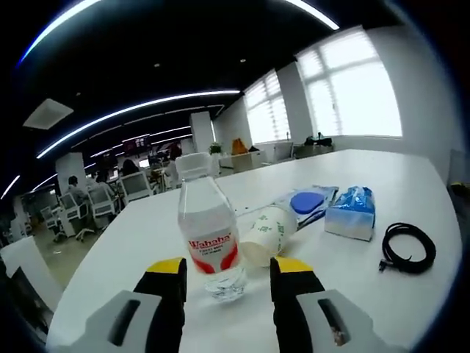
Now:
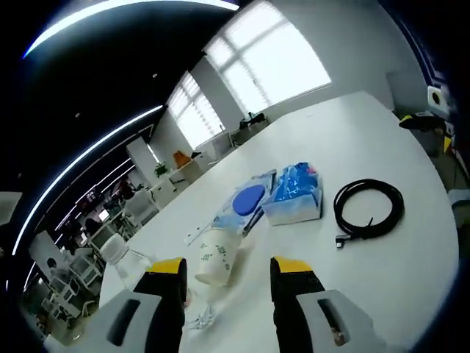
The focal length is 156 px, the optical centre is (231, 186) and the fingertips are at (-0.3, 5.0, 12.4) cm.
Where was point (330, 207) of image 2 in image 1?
[380, 235]
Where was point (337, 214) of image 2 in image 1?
[384, 242]
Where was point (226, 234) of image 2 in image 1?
[288, 217]
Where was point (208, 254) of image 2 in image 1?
[267, 227]
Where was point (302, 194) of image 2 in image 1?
[366, 211]
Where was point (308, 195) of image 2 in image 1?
[370, 214]
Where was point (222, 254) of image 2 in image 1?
[280, 233]
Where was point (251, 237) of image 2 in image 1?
[304, 234]
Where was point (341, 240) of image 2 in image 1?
[384, 264]
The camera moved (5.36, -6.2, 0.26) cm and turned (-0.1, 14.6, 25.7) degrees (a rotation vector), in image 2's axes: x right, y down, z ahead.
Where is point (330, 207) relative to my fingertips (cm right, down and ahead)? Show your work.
In image 1: (380, 235)
Lens distortion: too large to triangulate
Estimated depth ≈ 23.9 cm
Right of the camera ≈ 18.0 cm
Down from the camera ≈ 3.9 cm
From the fingertips = (right, down, depth) - fingertips = (18.0, 3.9, 23.9) - (-0.3, 5.0, 12.4) = (18.3, -1.1, 11.5) cm
Between the fingers? no
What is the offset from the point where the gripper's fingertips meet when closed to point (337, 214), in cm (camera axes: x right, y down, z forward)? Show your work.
In image 1: (384, 242)
Lens distortion: too large to triangulate
Estimated depth ≈ 20.3 cm
Right of the camera ≈ 16.8 cm
Down from the camera ≈ 4.4 cm
From the fingertips = (right, down, depth) - fingertips = (16.8, 4.4, 20.3) - (-0.3, 5.0, 12.4) = (17.1, -0.6, 7.9) cm
Between the fingers? no
